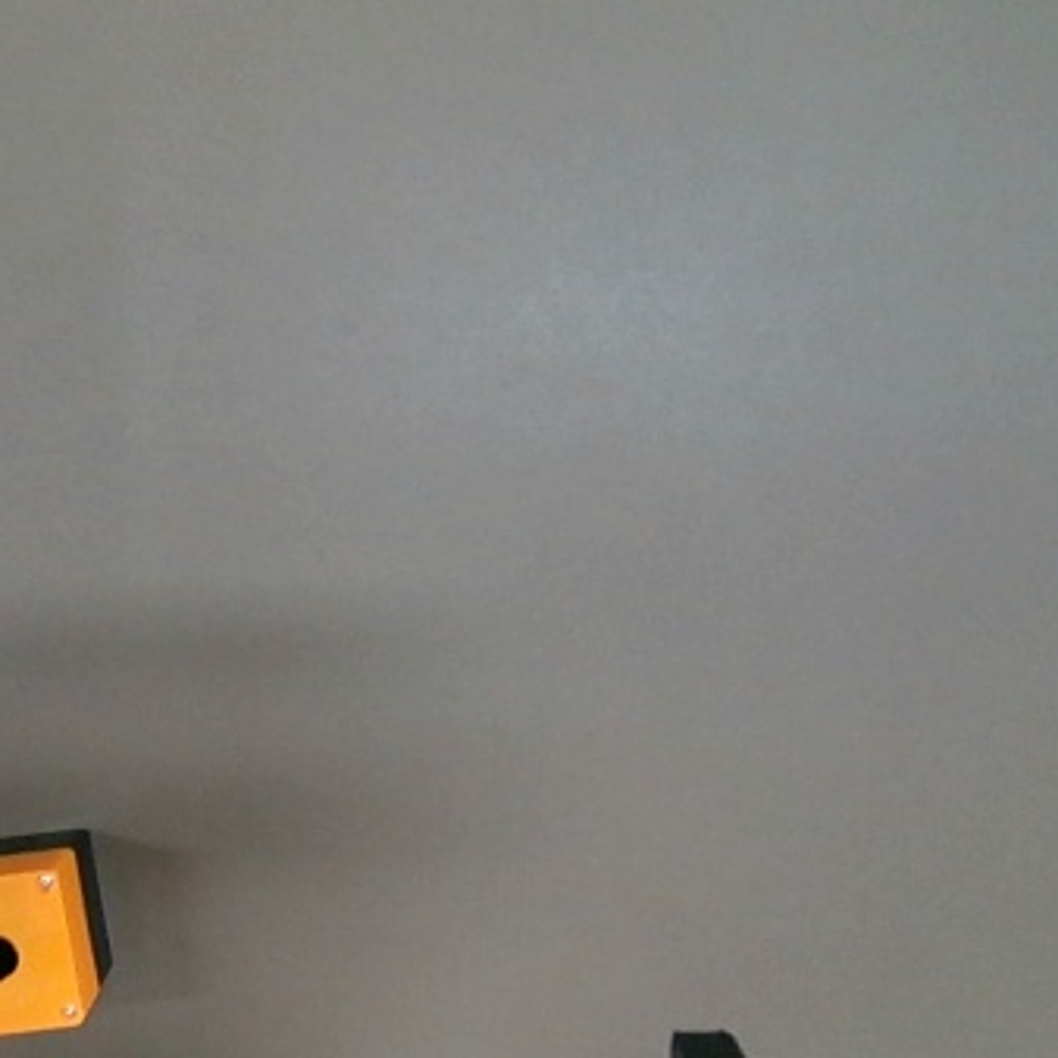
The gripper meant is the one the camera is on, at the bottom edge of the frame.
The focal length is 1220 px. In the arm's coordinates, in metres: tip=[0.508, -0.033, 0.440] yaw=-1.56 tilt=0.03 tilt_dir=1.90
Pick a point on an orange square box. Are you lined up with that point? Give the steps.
Orange square box: pixel (7, 912)
Where the gripper would land: (390, 621)
Error right in the picture ≈ -0.177 m
Error up in the picture ≈ -0.126 m
Picture right, in the arm's axes = (cos(yaw), sin(yaw)) = (cos(-1.56), sin(-1.56)) = (0.011, -1.000)
Picture up, in the arm's axes = (-sin(yaw), cos(yaw)) = (1.000, 0.011)
Move = error right · picture right + error up · picture up = -0.177 · (0.011, -1.000) + (-0.126) · (1.000, 0.011) = (-0.128, 0.176) m
Target = tip + move = (0.508, -0.033) + (-0.128, 0.176) = (0.380, 0.143) m
Length of the move = √((-0.128)² + 0.176²) = 0.218 m
Lined up (within 0.02 m)? 0.218 ≥ 0.02, so no
